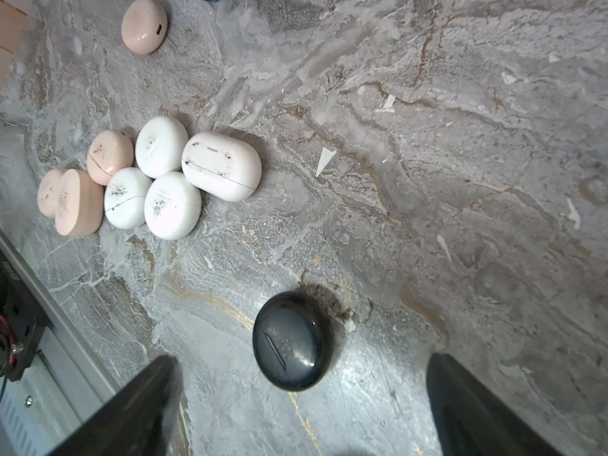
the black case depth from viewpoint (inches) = 6
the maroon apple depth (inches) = No maroon apple in view.
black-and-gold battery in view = NO.
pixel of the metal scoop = Not in view.
